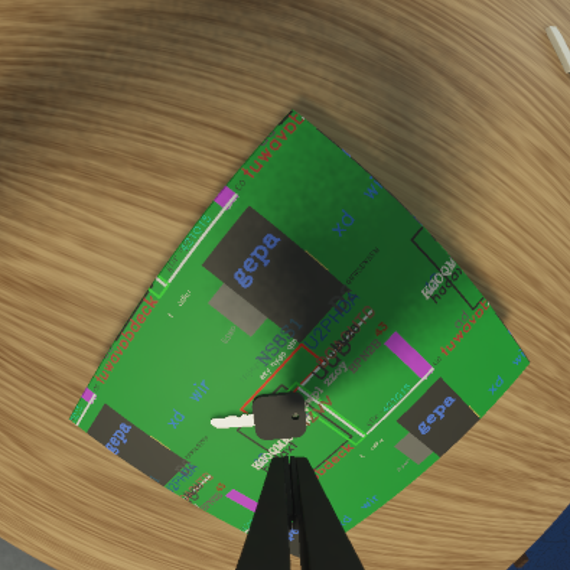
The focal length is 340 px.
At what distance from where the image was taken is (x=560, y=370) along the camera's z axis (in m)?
0.22

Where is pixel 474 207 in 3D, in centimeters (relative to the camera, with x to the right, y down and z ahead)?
(11.9, -5.2, 19.2)

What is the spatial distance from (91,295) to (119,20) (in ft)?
0.61

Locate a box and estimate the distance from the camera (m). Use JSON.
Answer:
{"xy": [305, 323], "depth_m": 0.155}

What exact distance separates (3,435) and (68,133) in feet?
0.85

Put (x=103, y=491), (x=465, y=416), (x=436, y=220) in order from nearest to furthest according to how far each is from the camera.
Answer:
1. (x=465, y=416)
2. (x=436, y=220)
3. (x=103, y=491)

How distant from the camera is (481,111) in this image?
0.18 meters

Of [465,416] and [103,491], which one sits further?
[103,491]

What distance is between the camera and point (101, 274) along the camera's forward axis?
0.19 meters

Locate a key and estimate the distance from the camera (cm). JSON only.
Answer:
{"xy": [270, 416], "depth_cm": 16.0}

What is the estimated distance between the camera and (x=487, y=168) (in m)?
0.19

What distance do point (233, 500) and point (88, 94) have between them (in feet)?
0.88

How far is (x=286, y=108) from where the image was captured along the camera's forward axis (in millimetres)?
179

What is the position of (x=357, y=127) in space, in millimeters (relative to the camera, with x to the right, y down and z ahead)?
(42, -91, 182)

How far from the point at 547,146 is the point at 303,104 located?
17.6cm

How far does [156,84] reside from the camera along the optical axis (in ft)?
0.56

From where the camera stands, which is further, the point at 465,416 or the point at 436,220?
the point at 436,220

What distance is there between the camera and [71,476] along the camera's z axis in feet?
0.72

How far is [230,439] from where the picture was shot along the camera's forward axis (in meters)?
0.17
